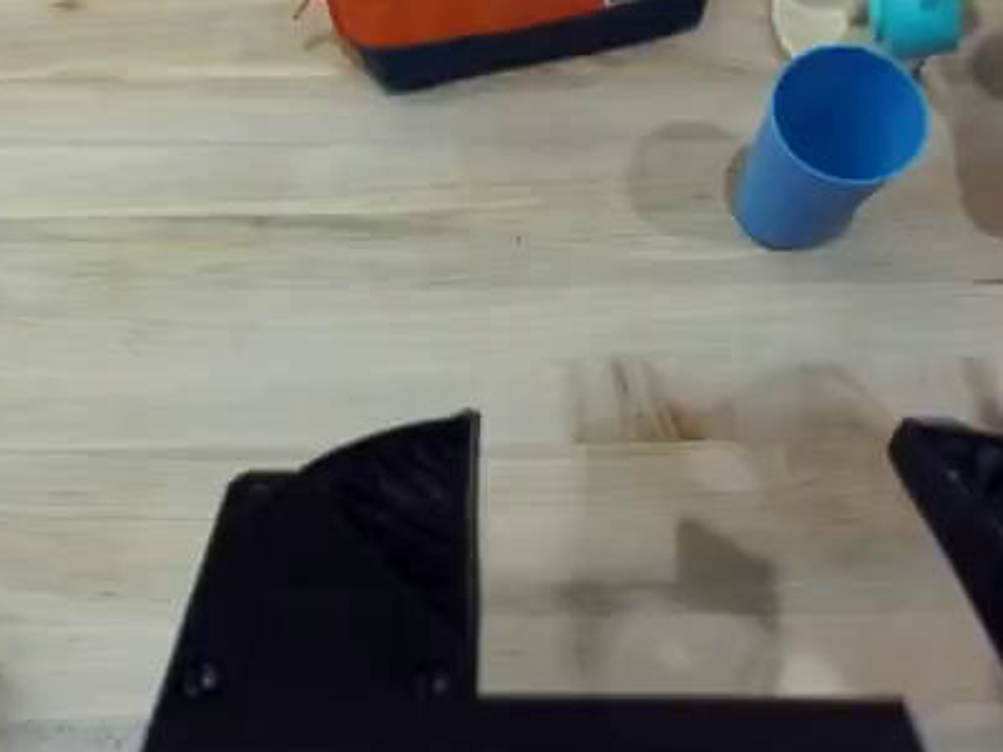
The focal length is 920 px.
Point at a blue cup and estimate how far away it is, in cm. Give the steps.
Pixel: (838, 142)
Edges: (741, 222), (897, 66)
Size in the image = sqrt((897 - 741)^2 + (222 - 66)^2) = 221 px
Actual size ≈ 11.1 cm
Depth = focal length * actual size / size in the image = 920 * 11.1 / 221 = 46.2 cm
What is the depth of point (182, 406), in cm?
50.6
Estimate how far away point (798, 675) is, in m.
0.467
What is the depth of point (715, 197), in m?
0.540
